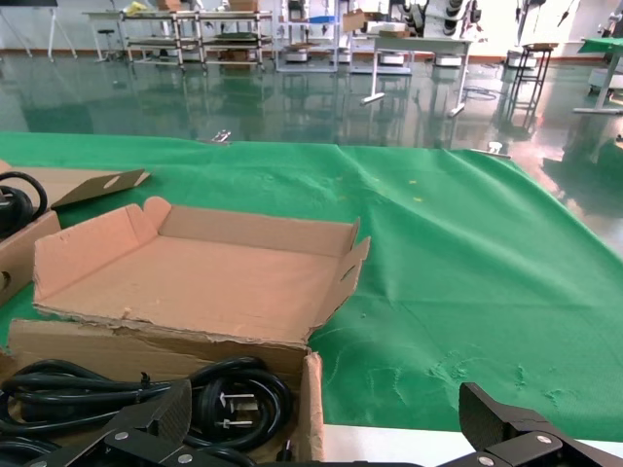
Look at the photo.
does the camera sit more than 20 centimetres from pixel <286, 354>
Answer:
yes
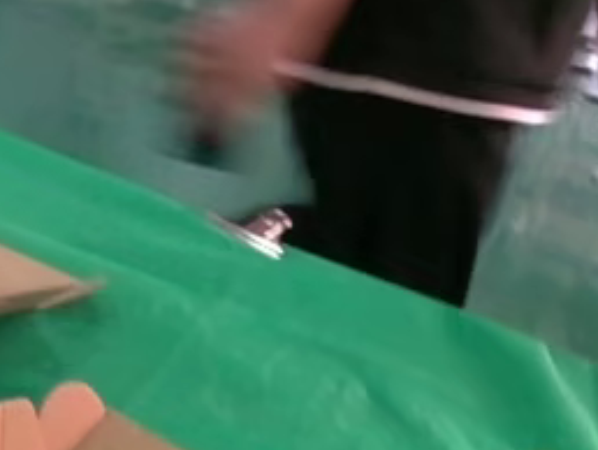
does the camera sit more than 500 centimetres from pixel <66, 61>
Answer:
no
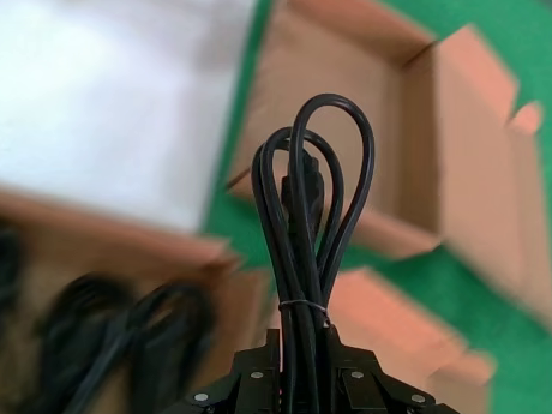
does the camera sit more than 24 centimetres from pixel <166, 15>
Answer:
yes
